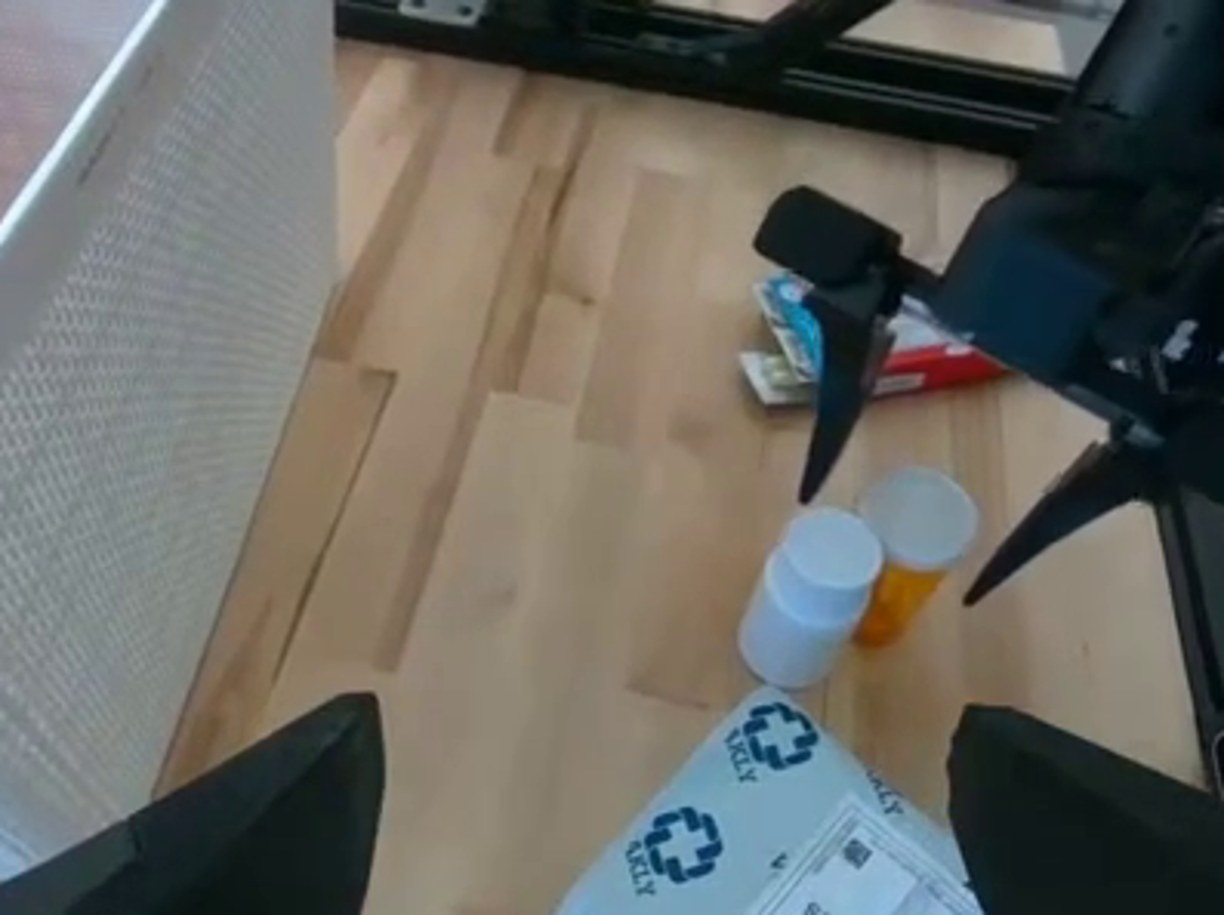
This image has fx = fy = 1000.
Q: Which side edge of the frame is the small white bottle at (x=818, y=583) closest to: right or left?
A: right
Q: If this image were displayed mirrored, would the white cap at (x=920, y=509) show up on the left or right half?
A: left
